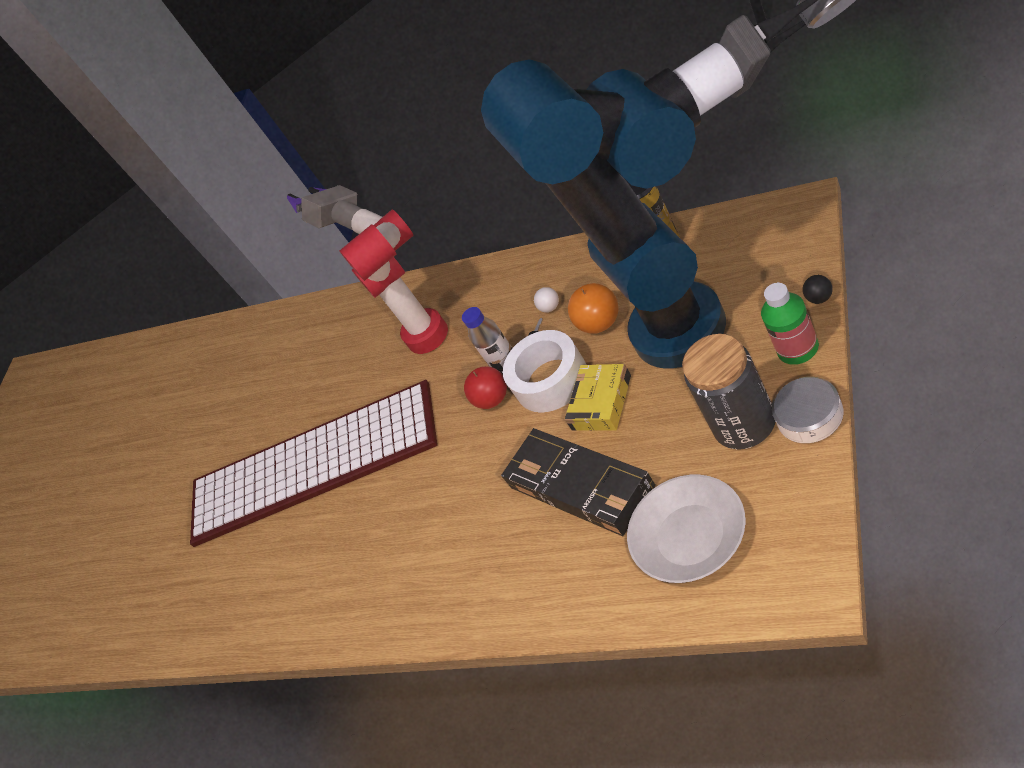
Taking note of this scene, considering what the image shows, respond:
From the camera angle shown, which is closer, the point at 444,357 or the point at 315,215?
the point at 444,357

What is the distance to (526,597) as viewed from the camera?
1503 mm

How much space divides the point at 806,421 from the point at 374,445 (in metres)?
0.663

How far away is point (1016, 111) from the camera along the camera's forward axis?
102.79 inches

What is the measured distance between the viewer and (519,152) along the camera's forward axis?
1296mm

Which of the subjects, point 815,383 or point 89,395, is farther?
point 89,395

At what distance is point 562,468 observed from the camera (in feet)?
5.107

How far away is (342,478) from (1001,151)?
1.702 metres

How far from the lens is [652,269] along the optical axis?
1.487 meters

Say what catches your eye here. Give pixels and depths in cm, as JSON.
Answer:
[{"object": "box", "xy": [578, 480], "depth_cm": 153.3}, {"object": "keyboard", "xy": [313, 463], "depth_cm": 179.5}]

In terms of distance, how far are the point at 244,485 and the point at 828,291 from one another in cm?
94.2

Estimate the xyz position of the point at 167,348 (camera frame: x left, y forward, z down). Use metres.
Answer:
(0.649, 2.172, -0.067)

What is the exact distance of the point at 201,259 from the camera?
366.8cm

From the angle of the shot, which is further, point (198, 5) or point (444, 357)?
point (198, 5)

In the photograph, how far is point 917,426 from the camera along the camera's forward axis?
7.372ft

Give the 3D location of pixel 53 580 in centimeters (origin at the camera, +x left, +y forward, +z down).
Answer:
(76.2, 191.8, 32.7)

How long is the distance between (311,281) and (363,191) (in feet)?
2.788

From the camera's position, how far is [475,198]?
3259mm
